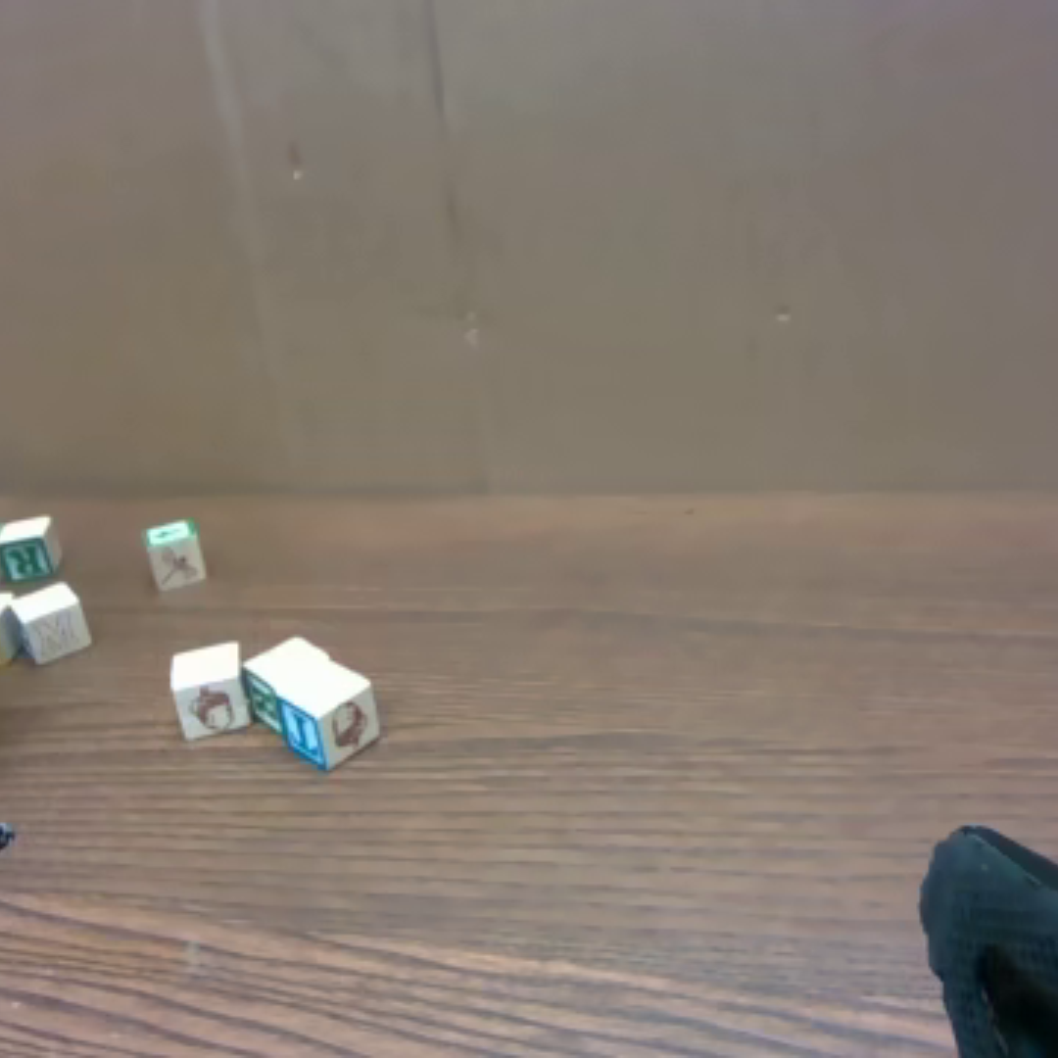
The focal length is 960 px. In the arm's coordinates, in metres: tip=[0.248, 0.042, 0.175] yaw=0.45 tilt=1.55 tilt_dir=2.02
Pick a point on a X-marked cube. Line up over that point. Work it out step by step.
X-marked cube: at (204, 671)
Where the gripper would land: below the image
Offset right in the image ≈ -0.140 m
Offset up in the image ≈ 0.291 m
Image right, in the arm's axes = (cos(yaw), sin(yaw)) = (cos(0.45), sin(0.45)) = (0.900, 0.435)
Image up, in the arm's axes = (-sin(yaw), cos(yaw)) = (-0.435, 0.900)
Move = offset right * image right + offset up * image up = -0.140 * (0.900, 0.435) + 0.291 * (-0.435, 0.900) = (-0.253, 0.201) m
Goal = tip + move = (0.248, 0.042) + (-0.253, 0.201) = (-0.005, 0.243) m
Length of the move = sqrt((-0.253)^2 + 0.201^2) = 0.323 m
Already lined up (within 0.02 m)? 0.323 >= 0.02, so no
